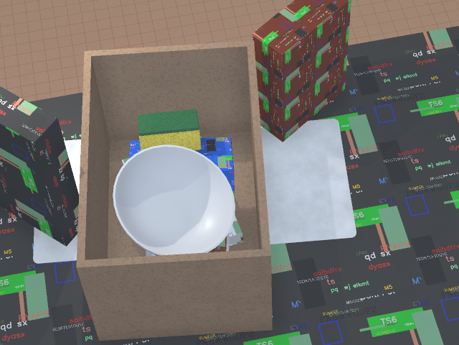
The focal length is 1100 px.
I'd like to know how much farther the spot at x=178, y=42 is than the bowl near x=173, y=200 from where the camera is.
~1.49 metres
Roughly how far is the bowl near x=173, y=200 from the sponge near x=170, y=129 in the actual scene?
~0.11 metres
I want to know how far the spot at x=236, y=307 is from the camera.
~1.58 metres
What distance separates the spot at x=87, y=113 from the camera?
~1.61 metres
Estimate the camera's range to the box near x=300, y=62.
~1.71 metres
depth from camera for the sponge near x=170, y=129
~1.62 metres
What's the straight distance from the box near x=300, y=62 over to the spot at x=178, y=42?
~1.40 metres
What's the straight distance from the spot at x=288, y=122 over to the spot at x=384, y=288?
~0.32 metres
